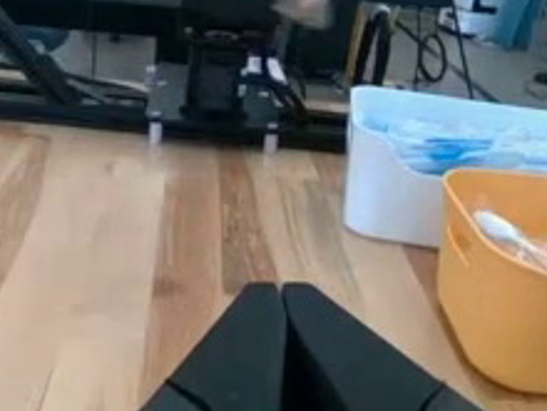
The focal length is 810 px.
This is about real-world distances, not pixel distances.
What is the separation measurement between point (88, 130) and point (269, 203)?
0.207 meters

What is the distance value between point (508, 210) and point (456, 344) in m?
0.103

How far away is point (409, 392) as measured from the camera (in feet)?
0.245

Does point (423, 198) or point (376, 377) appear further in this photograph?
point (423, 198)

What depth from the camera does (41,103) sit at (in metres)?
0.749

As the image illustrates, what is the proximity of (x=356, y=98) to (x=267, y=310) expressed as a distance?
584mm

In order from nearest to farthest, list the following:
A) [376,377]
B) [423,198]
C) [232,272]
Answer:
[376,377]
[232,272]
[423,198]

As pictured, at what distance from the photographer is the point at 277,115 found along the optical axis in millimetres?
771

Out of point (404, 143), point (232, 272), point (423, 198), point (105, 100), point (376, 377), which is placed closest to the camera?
point (376, 377)

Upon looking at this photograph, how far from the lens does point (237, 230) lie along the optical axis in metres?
0.582

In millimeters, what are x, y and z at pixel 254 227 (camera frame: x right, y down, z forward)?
(-15, 16, 591)

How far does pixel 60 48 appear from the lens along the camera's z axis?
103.9 cm

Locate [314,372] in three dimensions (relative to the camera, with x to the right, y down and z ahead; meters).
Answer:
(0.004, 0.017, 0.082)

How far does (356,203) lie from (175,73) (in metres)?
0.329

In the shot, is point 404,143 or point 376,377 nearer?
point 376,377

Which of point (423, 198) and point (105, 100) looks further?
point (105, 100)

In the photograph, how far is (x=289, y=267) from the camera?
0.540 metres

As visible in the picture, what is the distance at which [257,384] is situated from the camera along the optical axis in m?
0.075

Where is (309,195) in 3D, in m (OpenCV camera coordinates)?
(0.028, -0.009, 0.670)

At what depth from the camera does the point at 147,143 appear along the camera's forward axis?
2.401ft

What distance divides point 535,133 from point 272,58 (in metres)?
0.247

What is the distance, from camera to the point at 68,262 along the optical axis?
1.644ft

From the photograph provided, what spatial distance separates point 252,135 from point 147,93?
0.122m
